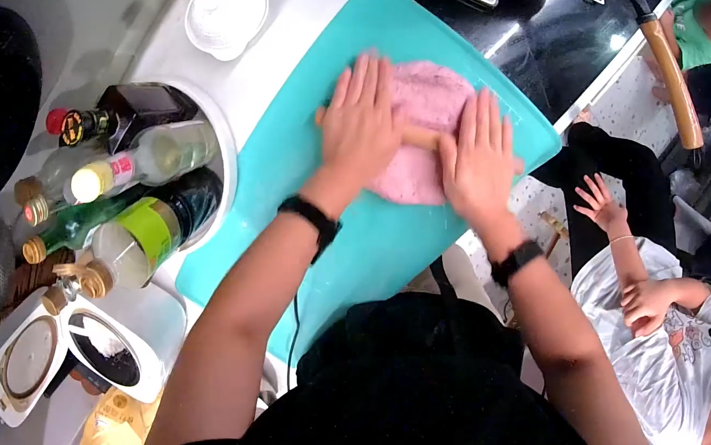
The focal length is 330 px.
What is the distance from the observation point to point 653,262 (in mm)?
600

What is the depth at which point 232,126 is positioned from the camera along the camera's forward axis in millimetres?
445

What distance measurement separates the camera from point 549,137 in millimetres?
411

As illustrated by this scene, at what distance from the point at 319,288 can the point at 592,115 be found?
1.350m

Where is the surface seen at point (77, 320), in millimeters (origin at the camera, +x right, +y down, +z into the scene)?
(-522, 164, 441)

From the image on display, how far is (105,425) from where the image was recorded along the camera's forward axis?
0.415 m

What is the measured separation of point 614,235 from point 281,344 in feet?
2.545

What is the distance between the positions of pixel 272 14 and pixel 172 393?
43.0cm

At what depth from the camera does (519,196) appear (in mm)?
1278

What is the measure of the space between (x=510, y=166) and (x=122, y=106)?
0.459 m

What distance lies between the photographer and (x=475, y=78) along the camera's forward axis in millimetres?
379

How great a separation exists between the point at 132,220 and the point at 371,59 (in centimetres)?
32.5

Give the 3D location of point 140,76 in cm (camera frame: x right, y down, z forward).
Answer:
(-34.3, -24.8, 42.1)

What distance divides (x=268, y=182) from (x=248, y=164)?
0.040 metres

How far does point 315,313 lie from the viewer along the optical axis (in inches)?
21.53

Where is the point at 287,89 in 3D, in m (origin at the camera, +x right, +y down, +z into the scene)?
(-0.090, -0.180, 0.418)

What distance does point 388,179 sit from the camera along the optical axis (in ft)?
1.438

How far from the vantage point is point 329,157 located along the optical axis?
1.289 ft
